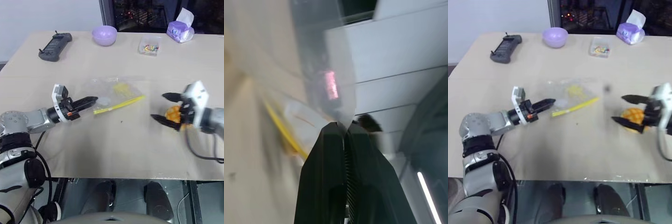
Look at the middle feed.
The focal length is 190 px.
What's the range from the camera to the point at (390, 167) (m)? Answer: 0.068 metres.
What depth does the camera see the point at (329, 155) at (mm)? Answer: 68 millimetres.
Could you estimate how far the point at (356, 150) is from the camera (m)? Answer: 0.070 metres.
